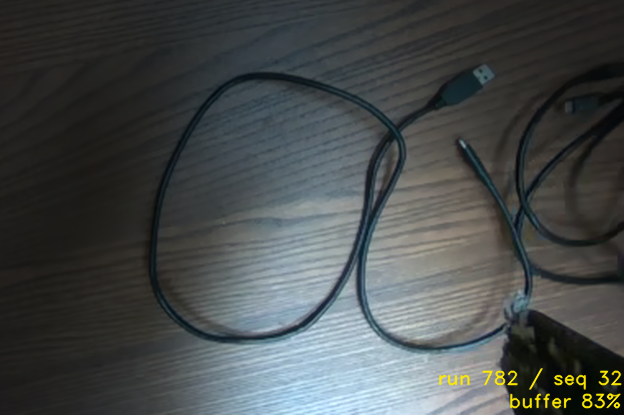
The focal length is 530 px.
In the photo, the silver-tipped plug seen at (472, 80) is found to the right of the gripper.
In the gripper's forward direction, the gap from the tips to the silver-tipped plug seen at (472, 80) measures 10.8 inches.
